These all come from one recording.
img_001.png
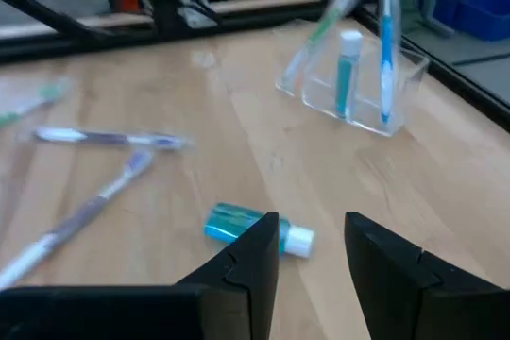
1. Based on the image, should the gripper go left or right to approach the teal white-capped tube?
Right
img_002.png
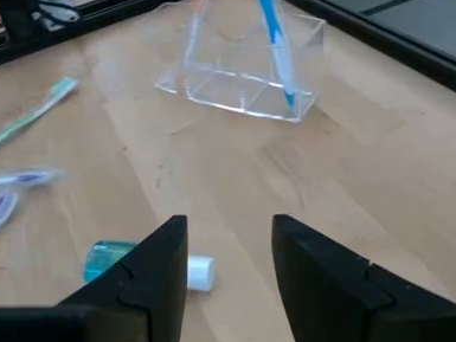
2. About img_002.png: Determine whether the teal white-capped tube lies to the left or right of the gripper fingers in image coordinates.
Left
